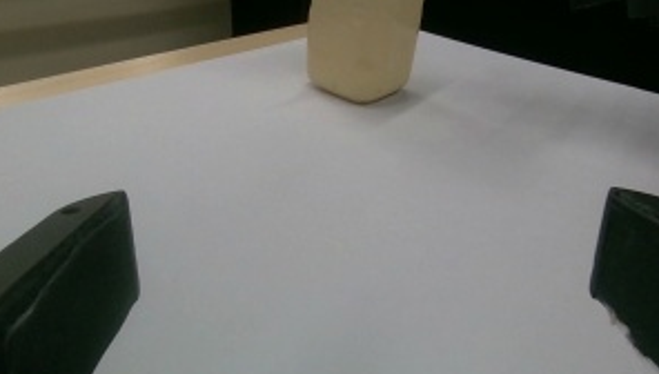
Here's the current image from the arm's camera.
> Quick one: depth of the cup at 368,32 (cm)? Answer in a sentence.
The camera is separated from the cup at 368,32 by 39.9 centimeters.
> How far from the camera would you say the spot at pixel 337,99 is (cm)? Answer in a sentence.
The camera is separated from the spot at pixel 337,99 by 44.6 centimeters.
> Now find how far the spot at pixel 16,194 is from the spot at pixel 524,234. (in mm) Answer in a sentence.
The distance of the spot at pixel 524,234 from the spot at pixel 16,194 is about 306 millimeters.
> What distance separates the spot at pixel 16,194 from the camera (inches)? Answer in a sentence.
The camera is separated from the spot at pixel 16,194 by 11.0 inches.
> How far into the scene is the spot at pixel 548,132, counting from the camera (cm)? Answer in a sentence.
The camera sees the spot at pixel 548,132 at a depth of 42.9 centimeters.
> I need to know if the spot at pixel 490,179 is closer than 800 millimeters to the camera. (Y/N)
Y
